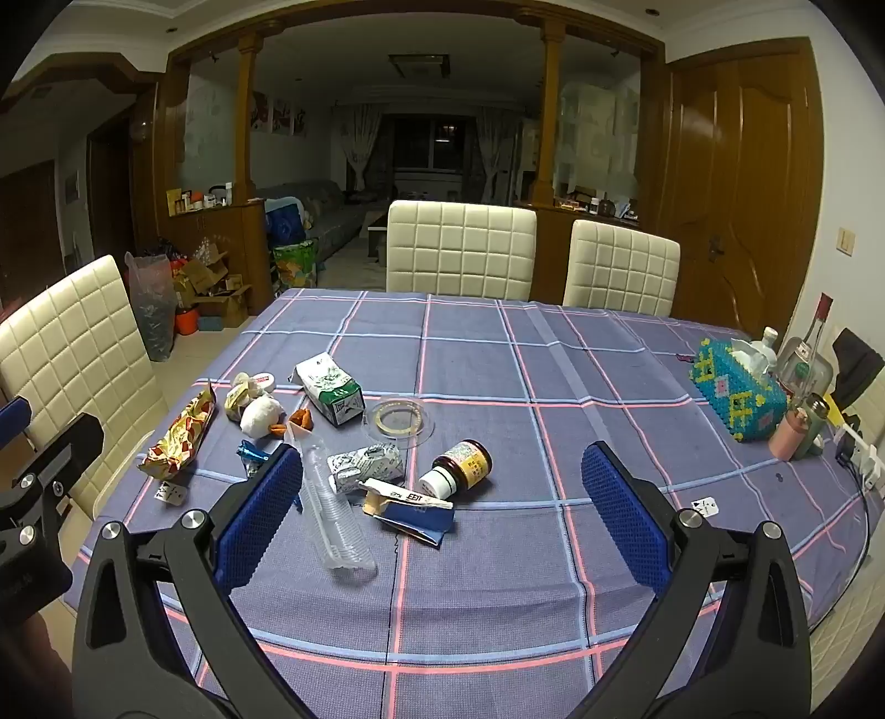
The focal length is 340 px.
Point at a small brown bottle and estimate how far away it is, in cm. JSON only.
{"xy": [459, 468], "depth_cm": 30.1}
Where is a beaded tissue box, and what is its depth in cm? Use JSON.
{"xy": [726, 378], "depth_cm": 42.3}
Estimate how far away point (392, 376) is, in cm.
48.8
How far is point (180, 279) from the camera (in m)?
1.85
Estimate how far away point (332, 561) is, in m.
0.23
